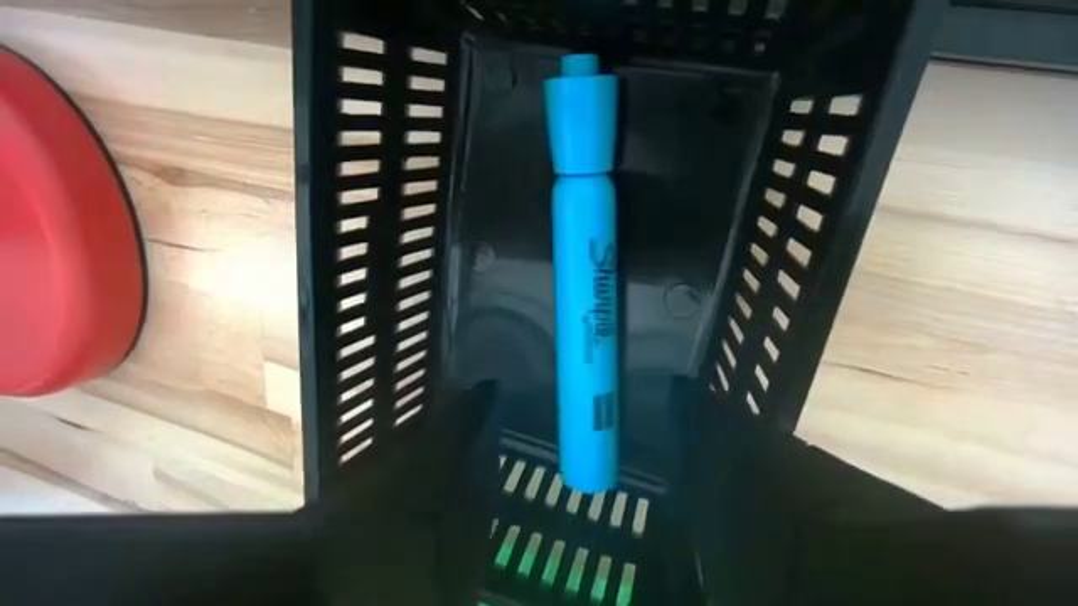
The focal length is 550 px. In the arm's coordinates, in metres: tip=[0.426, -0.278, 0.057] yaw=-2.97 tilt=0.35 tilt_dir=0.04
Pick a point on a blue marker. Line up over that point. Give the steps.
Blue marker: pixel (585, 271)
Spot straight below the gripper: (638, 312)
Error right in the picture ≈ -0.013 m
Error up in the picture ≈ 0.015 m
Picture right, in the arm's axes = (cos(yaw), sin(yaw)) = (cos(-2.97), sin(-2.97)) = (-0.985, -0.171)
Picture up, in the arm's axes = (-sin(yaw), cos(yaw)) = (0.171, -0.985)
Move = error right × picture right + error up × picture up = -0.013 × (-0.985, -0.171) + 0.015 × (0.171, -0.985) = (0.015, -0.013) m
Target = tip + move = (0.426, -0.278) + (0.015, -0.013) = (0.441, -0.291) m
Distance to move = √(0.015² + (-0.013)²) = 0.01985 m
Lined up already (within 0.02 m)? 0.01985 < 0.02, so yes
